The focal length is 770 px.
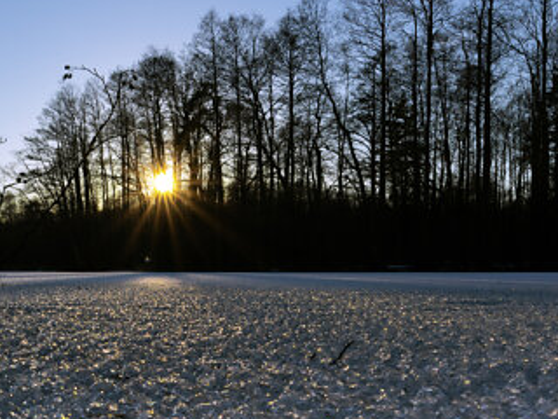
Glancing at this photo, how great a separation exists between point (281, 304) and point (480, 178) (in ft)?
68.0

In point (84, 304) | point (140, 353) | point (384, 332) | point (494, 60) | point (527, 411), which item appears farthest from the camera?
point (494, 60)

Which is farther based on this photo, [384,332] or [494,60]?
[494,60]

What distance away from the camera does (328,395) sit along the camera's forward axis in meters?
2.29

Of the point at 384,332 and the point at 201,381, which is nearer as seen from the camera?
the point at 201,381

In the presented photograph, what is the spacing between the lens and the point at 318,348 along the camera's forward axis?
336 centimetres

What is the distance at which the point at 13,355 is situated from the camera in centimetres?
296

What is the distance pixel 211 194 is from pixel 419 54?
926cm

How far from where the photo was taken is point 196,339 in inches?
142

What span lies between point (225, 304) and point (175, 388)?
378 centimetres

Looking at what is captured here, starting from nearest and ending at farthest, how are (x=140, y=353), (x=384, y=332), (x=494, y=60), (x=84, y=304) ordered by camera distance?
(x=140, y=353)
(x=384, y=332)
(x=84, y=304)
(x=494, y=60)

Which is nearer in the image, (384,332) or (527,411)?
(527,411)

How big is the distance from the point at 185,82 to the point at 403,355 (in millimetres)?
28222

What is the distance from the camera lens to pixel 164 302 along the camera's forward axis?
20.8ft

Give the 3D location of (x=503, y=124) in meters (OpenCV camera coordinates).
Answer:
(7.95, -3.17, 30.95)

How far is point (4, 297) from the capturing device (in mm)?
6699

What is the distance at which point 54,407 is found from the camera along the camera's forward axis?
201cm

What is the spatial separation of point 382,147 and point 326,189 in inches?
110

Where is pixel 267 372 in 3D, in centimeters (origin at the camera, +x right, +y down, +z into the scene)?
(-6, 56, 269)

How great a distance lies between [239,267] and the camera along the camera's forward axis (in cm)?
2671

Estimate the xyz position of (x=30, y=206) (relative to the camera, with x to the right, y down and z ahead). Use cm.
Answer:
(-141, -1, 416)

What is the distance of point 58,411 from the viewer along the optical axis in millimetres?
1965

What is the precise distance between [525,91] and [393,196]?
18.2 feet
